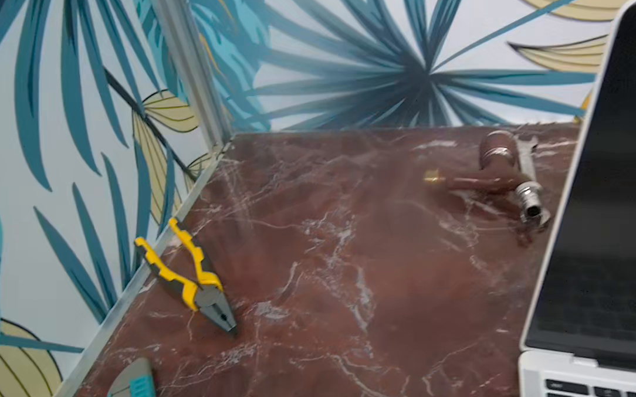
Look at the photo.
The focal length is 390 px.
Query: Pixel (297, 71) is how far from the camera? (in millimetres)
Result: 563 mm
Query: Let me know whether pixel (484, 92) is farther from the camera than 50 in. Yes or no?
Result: no
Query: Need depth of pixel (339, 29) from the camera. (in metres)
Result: 0.521 m
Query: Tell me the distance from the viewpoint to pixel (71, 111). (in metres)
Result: 0.408 m
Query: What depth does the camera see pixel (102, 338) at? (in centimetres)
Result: 36.8 cm
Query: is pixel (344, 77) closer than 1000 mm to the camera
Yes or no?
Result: yes
